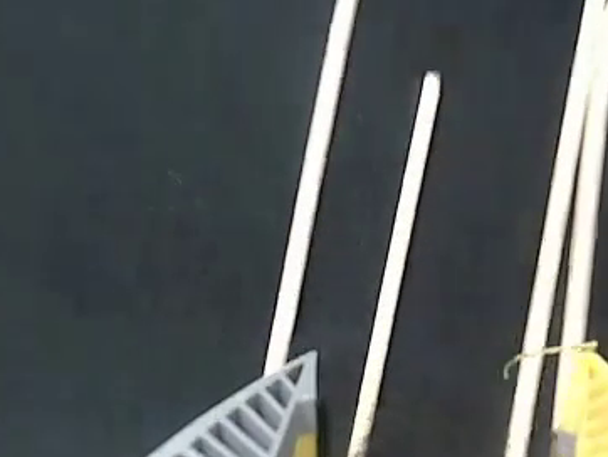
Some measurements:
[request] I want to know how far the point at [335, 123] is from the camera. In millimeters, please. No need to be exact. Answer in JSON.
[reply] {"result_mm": 248}
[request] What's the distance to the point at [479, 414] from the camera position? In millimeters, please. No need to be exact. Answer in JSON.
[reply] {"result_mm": 229}
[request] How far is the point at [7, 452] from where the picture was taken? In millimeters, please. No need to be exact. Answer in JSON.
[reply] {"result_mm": 256}
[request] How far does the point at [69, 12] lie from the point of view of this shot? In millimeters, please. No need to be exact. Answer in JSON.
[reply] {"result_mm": 269}
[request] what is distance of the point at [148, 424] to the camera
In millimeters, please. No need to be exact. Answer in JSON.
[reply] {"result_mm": 248}
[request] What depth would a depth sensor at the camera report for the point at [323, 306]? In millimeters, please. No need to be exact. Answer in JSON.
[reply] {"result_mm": 242}
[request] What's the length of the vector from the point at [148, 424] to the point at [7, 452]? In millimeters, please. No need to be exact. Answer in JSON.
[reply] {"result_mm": 49}
